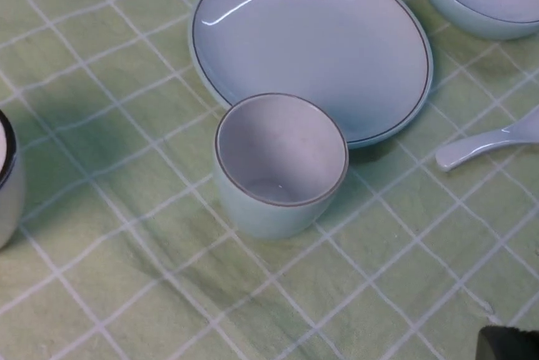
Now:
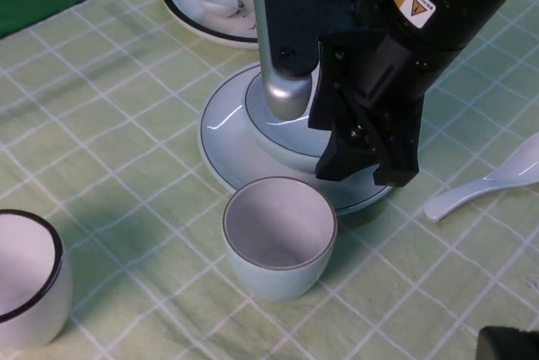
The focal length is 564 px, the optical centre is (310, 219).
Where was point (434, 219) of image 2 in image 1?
[445, 167]
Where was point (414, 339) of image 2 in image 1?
[410, 297]
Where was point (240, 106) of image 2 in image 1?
[245, 2]
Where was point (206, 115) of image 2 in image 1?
[202, 7]
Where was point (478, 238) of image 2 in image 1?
[489, 195]
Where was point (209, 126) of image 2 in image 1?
[203, 21]
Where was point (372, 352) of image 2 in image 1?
[364, 307]
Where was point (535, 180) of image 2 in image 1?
out of view
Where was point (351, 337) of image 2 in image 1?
[342, 287]
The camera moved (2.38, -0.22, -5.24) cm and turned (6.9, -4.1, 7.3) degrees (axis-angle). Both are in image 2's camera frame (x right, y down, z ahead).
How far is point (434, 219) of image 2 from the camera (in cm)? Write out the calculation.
Match in image 1: (445, 167)
Lens distortion: small
Without the rotation = (445, 167) rotated by (-6.9, 4.1, -7.3) degrees = (484, 215)
Shift in x = 484 - 434 = 50 px
Pixels from centre = 484 - 310 = 174 px
Depth = (focal length * move right - pixels from centre * move ahead) / shift = (564 * 2.38 - 174 * (-5.24)) / 50 = (1342.32 - (-911.76)) / 50 = 2254.08 / 50 = 45.1 cm
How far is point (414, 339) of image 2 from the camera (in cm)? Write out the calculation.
Match in image 1: (410, 297)
Lens distortion: small
Without the rotation = (410, 297) rotated by (-6.9, 4.1, -7.3) degrees = (469, 353)
Shift in x = 469 - 414 = 55 px
Pixels from centre = 469 - 310 = 159 px
Depth = (focal length * move right - pixels from centre * move ahead) / shift = (564 * 2.38 - 159 * (-5.24)) / 55 = (1342.32 - (-833.16)) / 55 = 2175.48 / 55 = 39.6 cm
